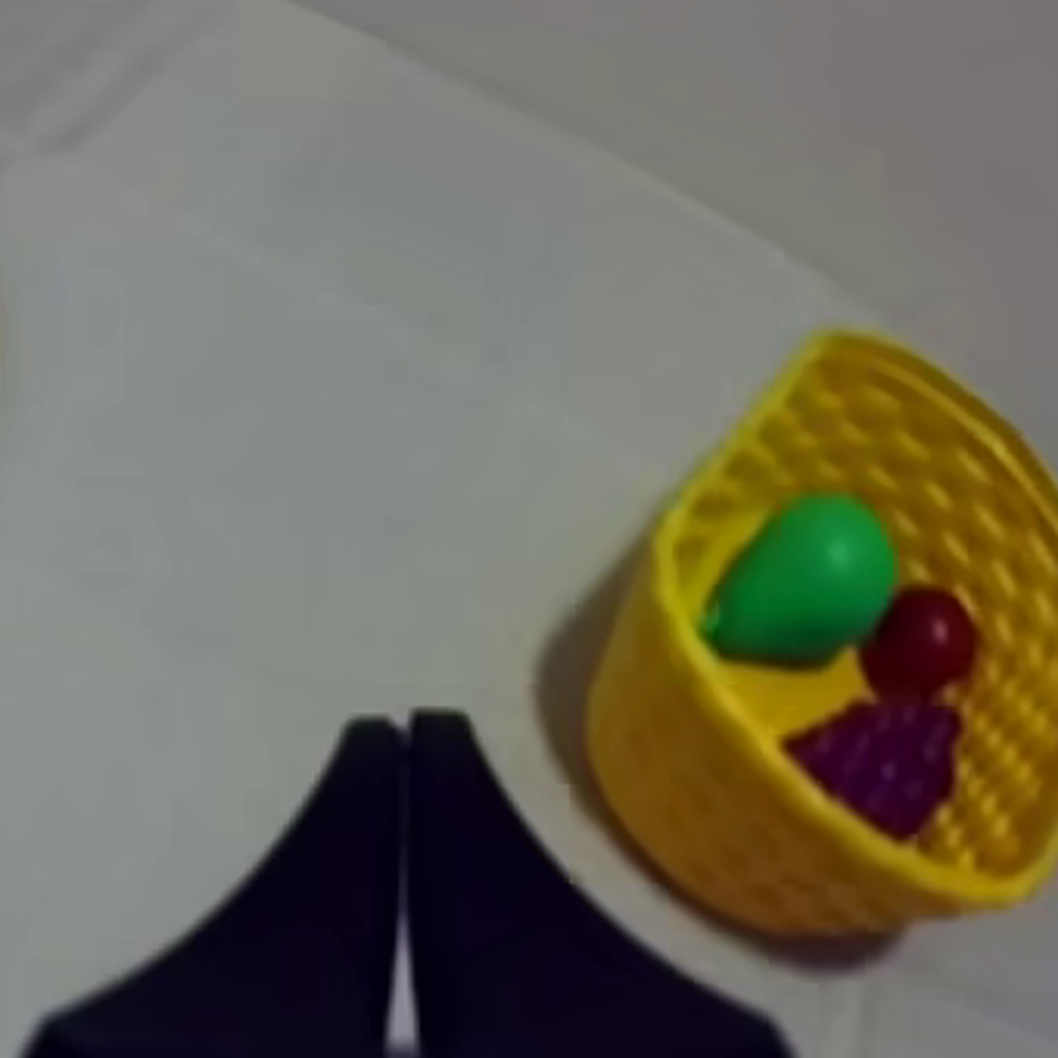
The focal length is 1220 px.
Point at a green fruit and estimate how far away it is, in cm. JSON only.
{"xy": [801, 602], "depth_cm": 45.7}
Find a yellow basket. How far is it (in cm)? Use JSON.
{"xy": [866, 424], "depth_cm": 48.4}
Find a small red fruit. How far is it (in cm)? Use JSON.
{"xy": [925, 642], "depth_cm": 47.0}
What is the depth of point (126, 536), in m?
0.412
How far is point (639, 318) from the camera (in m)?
0.571
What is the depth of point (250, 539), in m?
0.429
